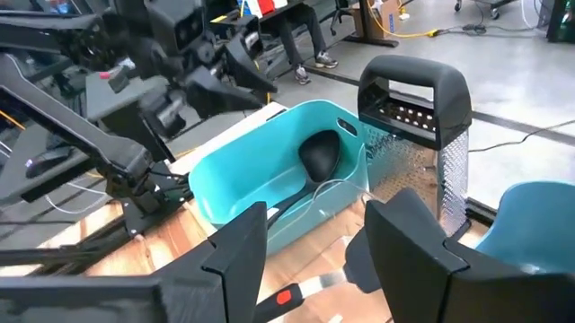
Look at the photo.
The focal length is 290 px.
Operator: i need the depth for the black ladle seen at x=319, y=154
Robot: Approx. 21.3 in
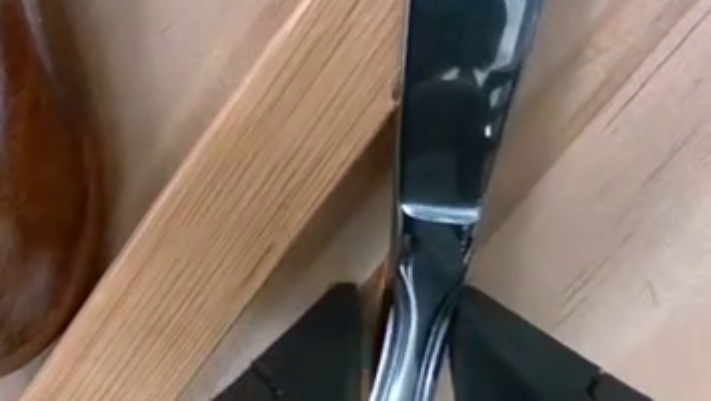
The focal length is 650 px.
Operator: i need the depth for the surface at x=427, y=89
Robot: Approx. 2.8 in
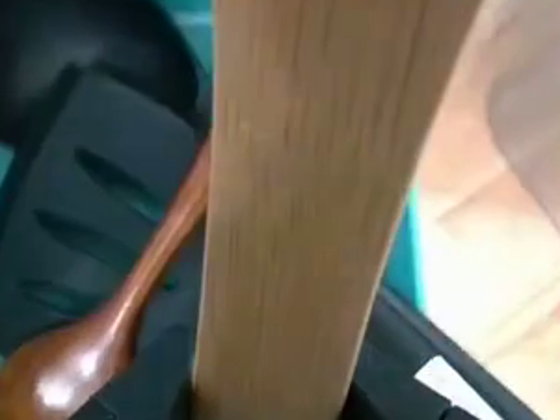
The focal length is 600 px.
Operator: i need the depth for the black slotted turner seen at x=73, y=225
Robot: Approx. 8.5 in
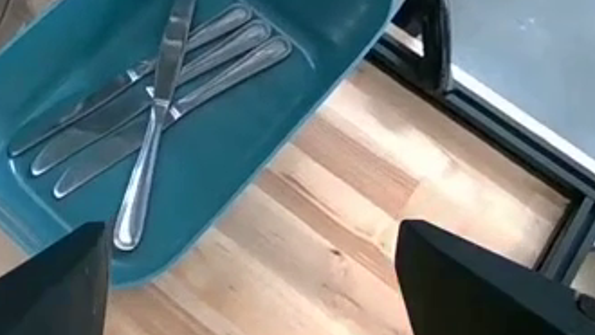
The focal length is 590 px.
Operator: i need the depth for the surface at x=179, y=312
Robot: Approx. 15.9 in
